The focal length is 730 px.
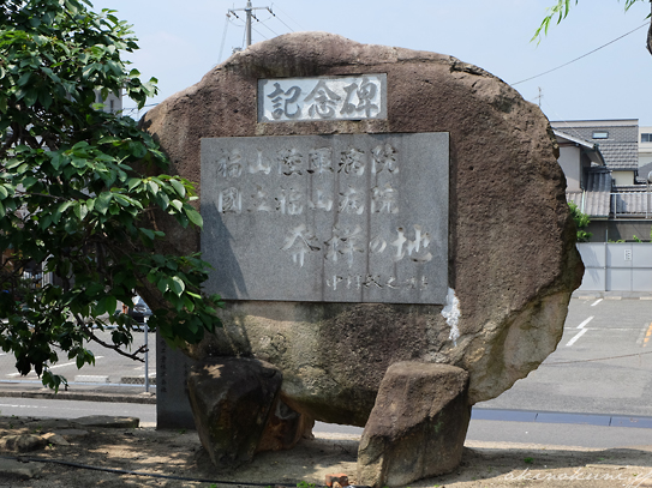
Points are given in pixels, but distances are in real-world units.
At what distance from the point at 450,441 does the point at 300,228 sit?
6.60 feet

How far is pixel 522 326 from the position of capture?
5632 mm

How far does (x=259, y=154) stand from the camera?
5956mm

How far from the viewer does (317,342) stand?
5802 mm

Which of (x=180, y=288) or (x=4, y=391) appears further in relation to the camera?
(x=4, y=391)

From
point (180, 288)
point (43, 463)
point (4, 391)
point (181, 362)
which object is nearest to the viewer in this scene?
point (180, 288)

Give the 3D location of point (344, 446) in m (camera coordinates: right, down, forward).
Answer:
(0.16, 1.85, 6.66)

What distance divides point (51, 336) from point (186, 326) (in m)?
1.95

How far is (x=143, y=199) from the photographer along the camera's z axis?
16.7 ft

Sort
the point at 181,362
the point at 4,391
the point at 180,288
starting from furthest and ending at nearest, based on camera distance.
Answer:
the point at 4,391 > the point at 181,362 > the point at 180,288

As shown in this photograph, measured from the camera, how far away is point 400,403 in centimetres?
530

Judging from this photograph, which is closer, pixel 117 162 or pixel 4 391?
pixel 117 162

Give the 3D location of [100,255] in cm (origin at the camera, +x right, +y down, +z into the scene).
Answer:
(-174, 9, 560)

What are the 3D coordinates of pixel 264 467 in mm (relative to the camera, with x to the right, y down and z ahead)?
(-495, 1804, 5880)

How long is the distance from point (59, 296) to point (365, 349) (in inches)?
102

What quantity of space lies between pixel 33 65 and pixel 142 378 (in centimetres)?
747

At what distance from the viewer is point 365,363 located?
572 centimetres

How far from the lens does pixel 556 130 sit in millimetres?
28206

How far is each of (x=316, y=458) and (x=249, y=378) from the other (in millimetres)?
1142

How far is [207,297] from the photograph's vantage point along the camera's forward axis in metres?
5.78

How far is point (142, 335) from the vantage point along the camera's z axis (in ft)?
64.6

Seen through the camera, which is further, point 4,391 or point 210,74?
point 4,391

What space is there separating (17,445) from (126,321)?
1.49 m
